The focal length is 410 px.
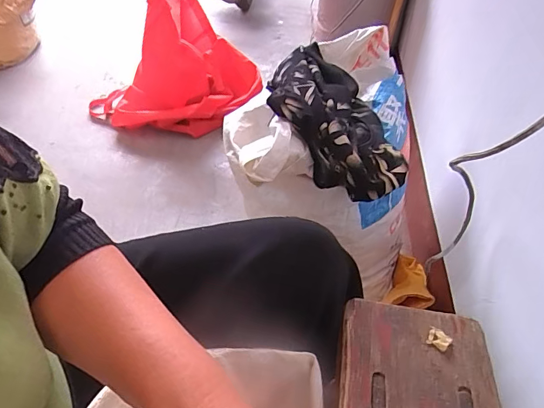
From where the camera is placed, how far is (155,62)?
4.517 feet

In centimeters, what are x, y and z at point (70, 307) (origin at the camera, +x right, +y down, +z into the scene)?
(-12.1, 6.3, 24.7)

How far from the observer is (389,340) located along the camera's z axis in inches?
15.42

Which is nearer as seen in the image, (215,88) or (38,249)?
(38,249)

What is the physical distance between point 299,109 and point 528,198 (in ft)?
1.106

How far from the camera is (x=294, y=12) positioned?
234.0 centimetres

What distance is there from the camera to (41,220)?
0.255 meters

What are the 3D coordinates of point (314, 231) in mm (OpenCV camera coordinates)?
(45, 29, 432)

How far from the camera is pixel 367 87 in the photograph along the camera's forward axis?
0.786 meters

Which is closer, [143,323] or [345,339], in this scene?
[143,323]

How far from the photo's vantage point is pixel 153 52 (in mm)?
1365

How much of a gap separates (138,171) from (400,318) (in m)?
1.023

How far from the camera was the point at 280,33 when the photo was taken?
202.8 cm

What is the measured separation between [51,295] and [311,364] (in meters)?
0.222

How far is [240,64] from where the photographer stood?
4.856 feet

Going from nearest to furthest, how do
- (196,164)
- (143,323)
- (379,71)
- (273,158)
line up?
(143,323), (273,158), (379,71), (196,164)

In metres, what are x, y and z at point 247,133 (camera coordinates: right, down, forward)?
(-0.041, -0.121, 0.713)

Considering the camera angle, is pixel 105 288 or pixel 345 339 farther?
pixel 345 339

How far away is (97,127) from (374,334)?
1281 millimetres

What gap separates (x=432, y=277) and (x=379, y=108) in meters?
0.328

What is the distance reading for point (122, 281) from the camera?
27.2 centimetres

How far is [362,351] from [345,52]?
63.1cm

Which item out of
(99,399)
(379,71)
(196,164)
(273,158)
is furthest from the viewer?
(196,164)
